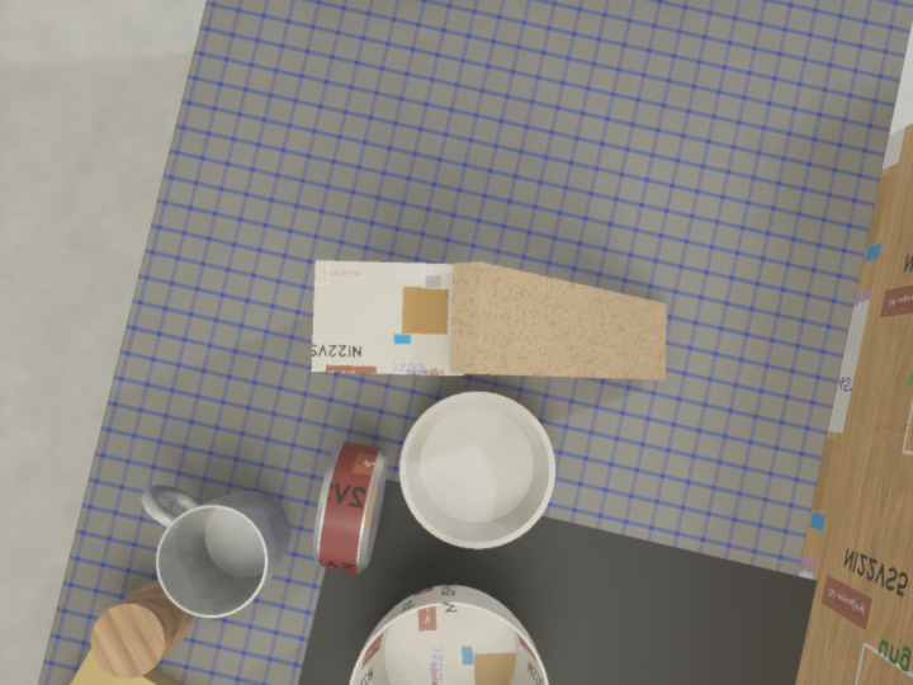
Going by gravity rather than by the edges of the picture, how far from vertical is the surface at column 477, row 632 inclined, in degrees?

90

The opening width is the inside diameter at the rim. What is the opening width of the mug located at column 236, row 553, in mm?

68

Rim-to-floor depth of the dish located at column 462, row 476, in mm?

27

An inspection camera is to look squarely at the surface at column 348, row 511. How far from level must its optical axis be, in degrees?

85

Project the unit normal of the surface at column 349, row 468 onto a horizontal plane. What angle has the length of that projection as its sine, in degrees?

44

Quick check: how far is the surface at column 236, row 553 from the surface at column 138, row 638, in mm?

85

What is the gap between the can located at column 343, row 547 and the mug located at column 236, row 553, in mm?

25

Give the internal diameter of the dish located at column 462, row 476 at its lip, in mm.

101

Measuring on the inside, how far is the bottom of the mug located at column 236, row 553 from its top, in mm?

81

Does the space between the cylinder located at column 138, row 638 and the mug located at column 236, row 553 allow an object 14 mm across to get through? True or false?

True

